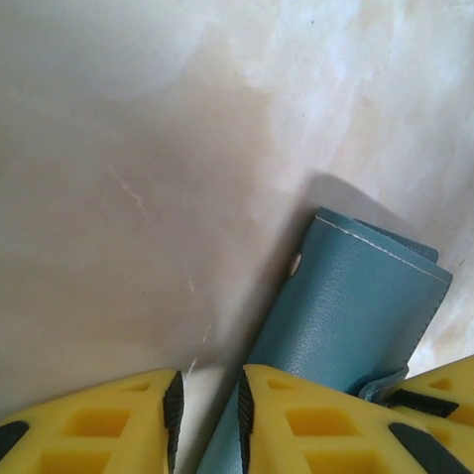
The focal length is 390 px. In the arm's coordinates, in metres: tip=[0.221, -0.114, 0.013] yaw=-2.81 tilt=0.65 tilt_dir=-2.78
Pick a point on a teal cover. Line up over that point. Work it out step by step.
Teal cover: pixel (350, 305)
Where the gripper would land: (200, 374)
Error right in the image: about 0.037 m
Error up in the image: about 0.013 m
Image right, in the arm's axes = (cos(yaw), sin(yaw)) = (cos(-2.81), sin(-2.81)) = (-0.946, -0.326)
Image up, in the arm's axes = (-sin(yaw), cos(yaw)) = (0.326, -0.946)
Move = error right * image right + error up * image up = 0.037 * (-0.946, -0.326) + 0.013 * (0.326, -0.946) = (-0.031, -0.024) m
Target = tip + move = (0.221, -0.114) + (-0.031, -0.024) = (0.190, -0.138) m
Length of the move = sqrt((-0.031)^2 + (-0.024)^2) = 0.039 m
Lined up before moving (within 0.02 m)? 0.039 >= 0.02, so no
